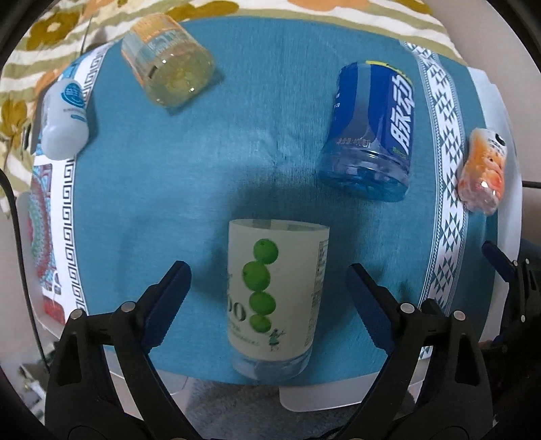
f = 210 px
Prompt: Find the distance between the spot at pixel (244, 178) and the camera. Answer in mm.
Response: About 160mm from the camera.

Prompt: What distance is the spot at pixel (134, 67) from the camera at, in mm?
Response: I'd estimate 108mm.

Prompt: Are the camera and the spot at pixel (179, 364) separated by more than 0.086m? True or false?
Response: True.

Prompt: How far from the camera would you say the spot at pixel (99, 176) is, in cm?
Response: It's 15.7cm away.

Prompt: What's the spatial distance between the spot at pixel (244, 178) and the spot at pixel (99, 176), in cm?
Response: Roughly 15.2cm.

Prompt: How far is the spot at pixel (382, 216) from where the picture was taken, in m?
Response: Roughly 0.163m.

